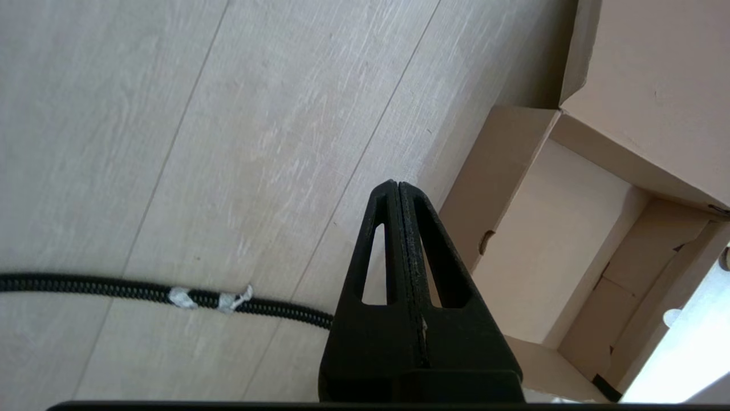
range offset the point at [573, 343] behind the point at [715, 130]: 15.1 cm.
distance camera to the point at [333, 216]: 47.5 cm.
depth to the shoebox wall located at [502, 188]: 40.0 cm.
viewer distance to the point at [662, 357]: 68.4 cm.
the point at [232, 301] depth (from camera): 45.1 cm.
depth of the point at [514, 48]: 47.5 cm.
depth of the point at [408, 91]: 45.9 cm.
the shoebox wall located at [502, 188] → the point at [333, 216] length: 20.6 cm.
